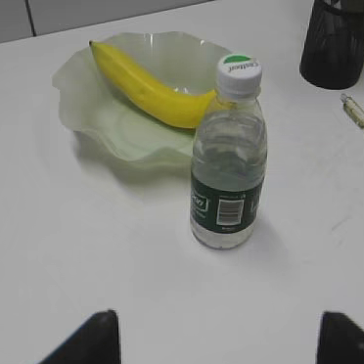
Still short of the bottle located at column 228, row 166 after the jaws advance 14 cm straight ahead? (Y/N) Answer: Y
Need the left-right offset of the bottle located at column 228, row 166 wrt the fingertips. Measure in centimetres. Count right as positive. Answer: 1.3
